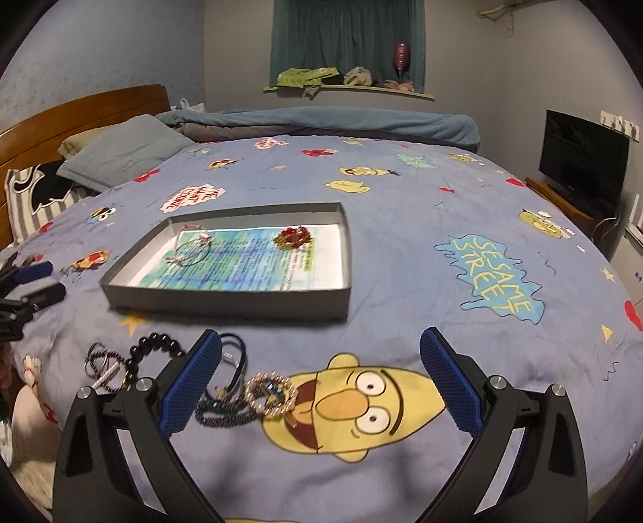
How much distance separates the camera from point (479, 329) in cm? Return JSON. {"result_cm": 19.3}
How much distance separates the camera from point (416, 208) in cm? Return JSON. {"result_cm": 40.7}
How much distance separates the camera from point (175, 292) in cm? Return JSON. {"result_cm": 19.9}
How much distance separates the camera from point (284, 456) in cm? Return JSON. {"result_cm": 13.2}
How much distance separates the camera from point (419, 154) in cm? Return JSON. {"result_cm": 79.3}
